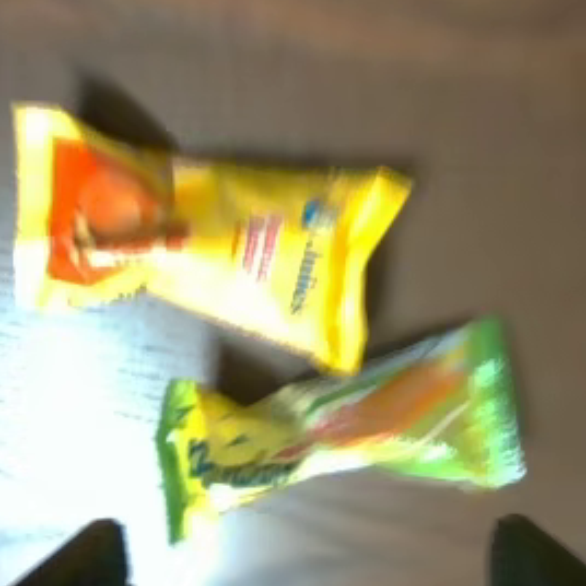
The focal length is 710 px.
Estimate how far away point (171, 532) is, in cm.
24.0
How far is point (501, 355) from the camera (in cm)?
24.9
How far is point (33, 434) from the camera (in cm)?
27.3
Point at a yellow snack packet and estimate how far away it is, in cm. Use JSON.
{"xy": [245, 241], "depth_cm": 22.0}
